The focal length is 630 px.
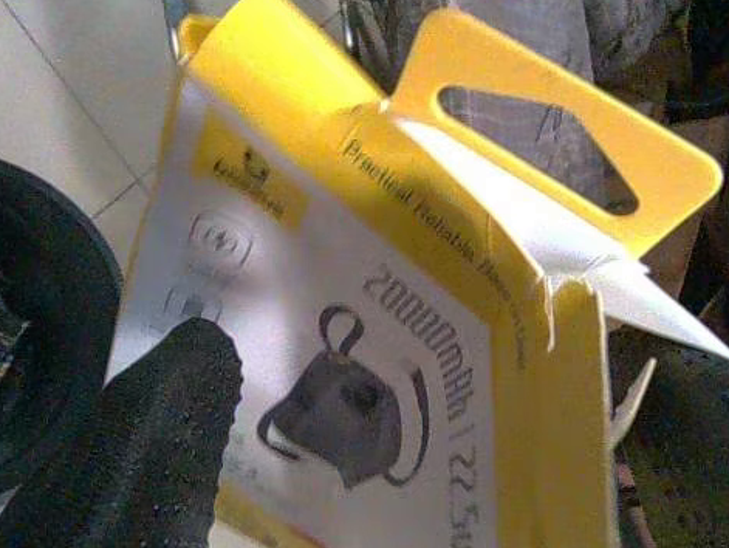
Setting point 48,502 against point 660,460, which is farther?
point 660,460

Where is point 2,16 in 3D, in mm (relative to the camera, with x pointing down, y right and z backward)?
(-282, -397, -704)

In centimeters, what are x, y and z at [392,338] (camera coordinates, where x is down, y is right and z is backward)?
(1.3, 0.6, -12.9)

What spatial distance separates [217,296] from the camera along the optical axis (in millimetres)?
149

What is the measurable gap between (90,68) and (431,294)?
2.551ft

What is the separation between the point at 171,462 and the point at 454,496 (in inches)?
2.41

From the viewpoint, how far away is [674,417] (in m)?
0.080

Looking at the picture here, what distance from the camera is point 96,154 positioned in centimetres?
77.5

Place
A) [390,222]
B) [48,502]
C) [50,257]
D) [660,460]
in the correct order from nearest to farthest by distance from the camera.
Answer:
[48,502], [660,460], [390,222], [50,257]

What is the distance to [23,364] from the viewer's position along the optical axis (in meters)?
0.616

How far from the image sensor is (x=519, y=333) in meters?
0.095

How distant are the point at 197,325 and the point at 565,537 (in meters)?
0.062

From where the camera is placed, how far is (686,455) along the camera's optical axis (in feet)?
0.253

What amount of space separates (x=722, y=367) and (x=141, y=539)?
2.80 inches

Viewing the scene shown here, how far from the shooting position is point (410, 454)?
12.9 cm

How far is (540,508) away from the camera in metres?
0.092

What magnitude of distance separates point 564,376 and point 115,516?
58mm

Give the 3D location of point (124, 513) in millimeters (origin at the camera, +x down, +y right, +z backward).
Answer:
(24, -24, -63)

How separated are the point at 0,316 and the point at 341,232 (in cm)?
59.8

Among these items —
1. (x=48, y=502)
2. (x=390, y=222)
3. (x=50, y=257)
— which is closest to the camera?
(x=48, y=502)

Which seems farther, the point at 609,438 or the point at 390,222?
the point at 390,222

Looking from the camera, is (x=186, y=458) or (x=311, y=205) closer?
(x=186, y=458)

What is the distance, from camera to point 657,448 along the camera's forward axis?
3.24 inches
